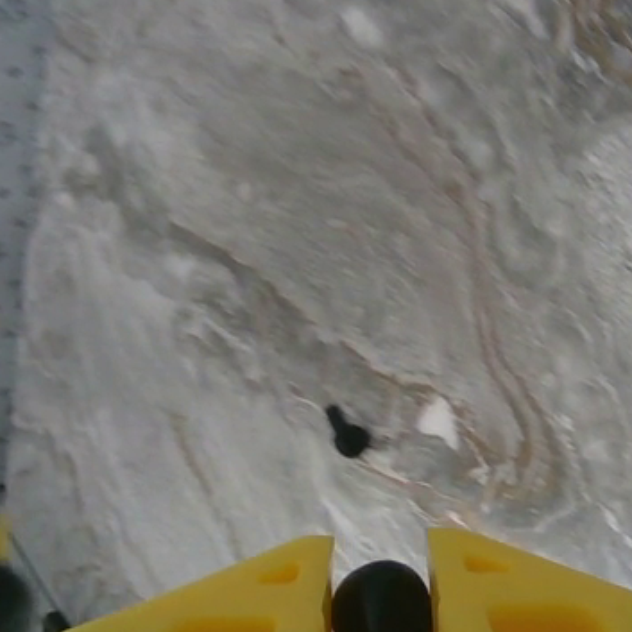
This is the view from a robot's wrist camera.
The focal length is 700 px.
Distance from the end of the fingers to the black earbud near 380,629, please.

The Euclidean distance from the gripper fingertips to the black earbud near 380,629 is 8 mm.

